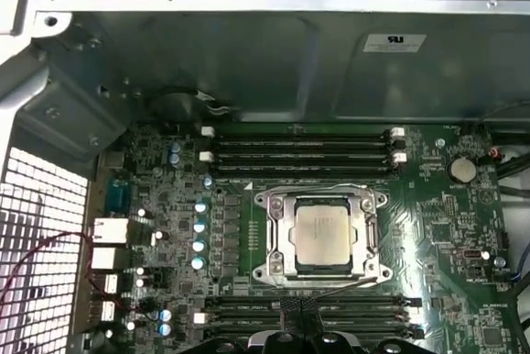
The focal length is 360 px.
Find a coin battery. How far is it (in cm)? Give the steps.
Location: (460, 168)
Endpoints: (452, 160), (472, 180)
Size in the image = √((472 - 452)² + (180 - 160)²) = 28 px
Actual size ≈ 2.1 cm
Depth = focal length · actual size / size in the image = 360 · 2.1 / 28 = 27.0 cm
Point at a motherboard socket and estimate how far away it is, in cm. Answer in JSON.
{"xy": [273, 232], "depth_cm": 27.2}
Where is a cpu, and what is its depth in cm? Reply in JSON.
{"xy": [320, 234], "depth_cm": 26.8}
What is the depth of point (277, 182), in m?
0.285
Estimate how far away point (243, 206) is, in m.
0.280
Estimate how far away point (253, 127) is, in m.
0.298
